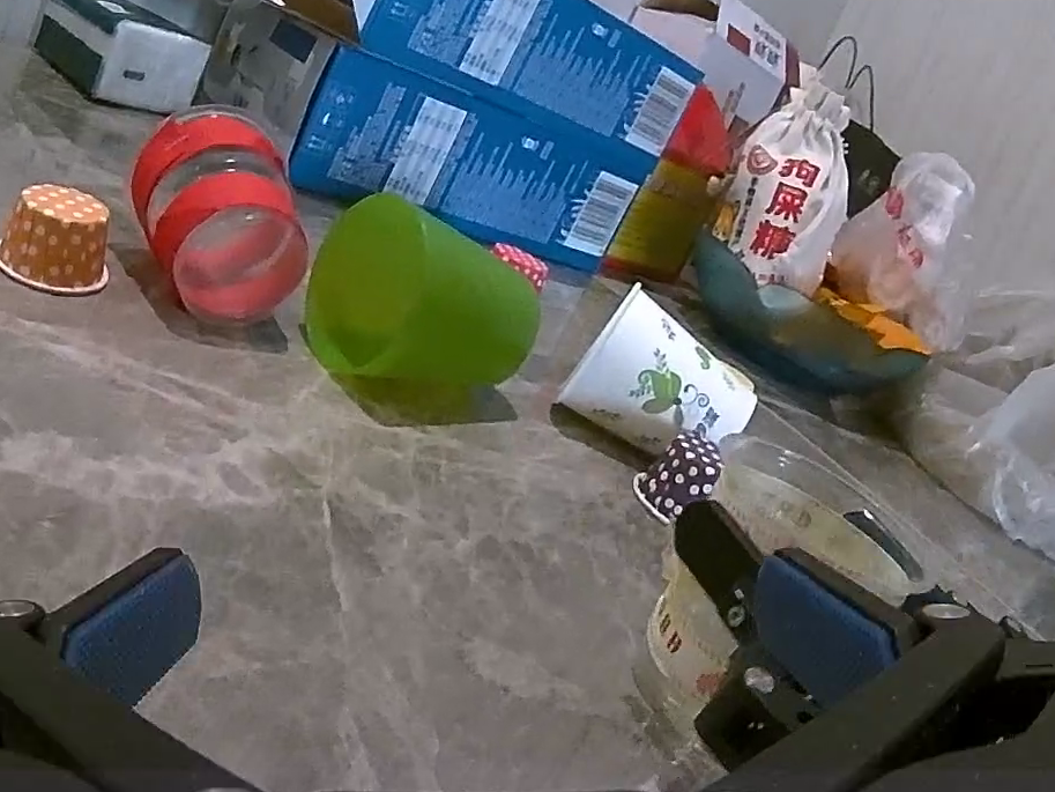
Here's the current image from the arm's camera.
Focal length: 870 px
Q: Seen by the camera, which item is not farther right, the green cup seen at (420, 303) or the white paper cup seen at (651, 378)?
(a) the green cup (b) the white paper cup
A: (a)
Q: Suppose the white paper cup seen at (651, 378) and the green cup seen at (420, 303) swapped positions. From the camera's view, which side of the white paper cup seen at (651, 378) would the green cup seen at (420, 303) sit on, left or right?
(a) left (b) right
A: (b)
